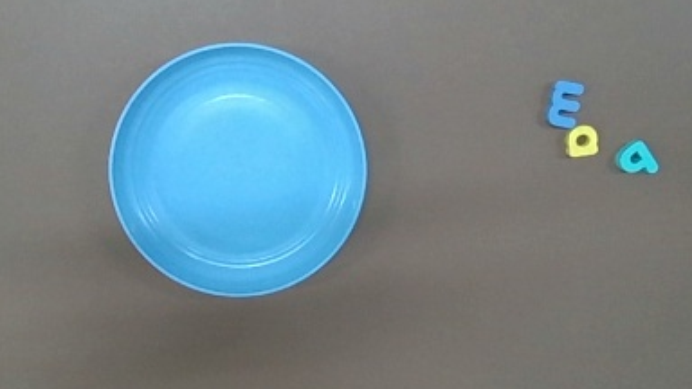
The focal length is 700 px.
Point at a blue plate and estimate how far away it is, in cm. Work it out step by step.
Position in the image: (235, 152)
Endpoints: (110, 170), (366, 170)
Size in the image = 366 − 110 = 256 px
Actual size ≈ 19.6 cm
Distance = focal length × actual size ÷ size in the image = 700 × 19.6 ÷ 256 = 53.6 cm
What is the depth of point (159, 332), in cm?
57.7
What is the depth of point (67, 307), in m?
0.571
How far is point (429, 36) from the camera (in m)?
0.552
